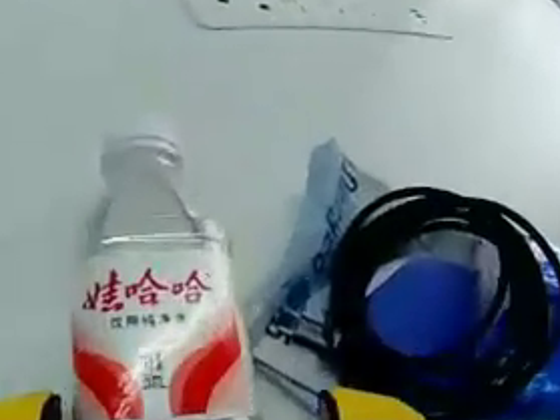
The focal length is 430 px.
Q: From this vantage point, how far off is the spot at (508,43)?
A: About 49.3 cm
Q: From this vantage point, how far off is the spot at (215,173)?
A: About 20.6 cm
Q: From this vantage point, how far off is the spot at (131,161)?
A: About 14.7 cm
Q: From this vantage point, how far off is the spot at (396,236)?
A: About 19.4 cm
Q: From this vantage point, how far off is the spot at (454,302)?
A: About 19.5 cm
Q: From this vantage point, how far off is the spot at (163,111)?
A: About 21.8 cm
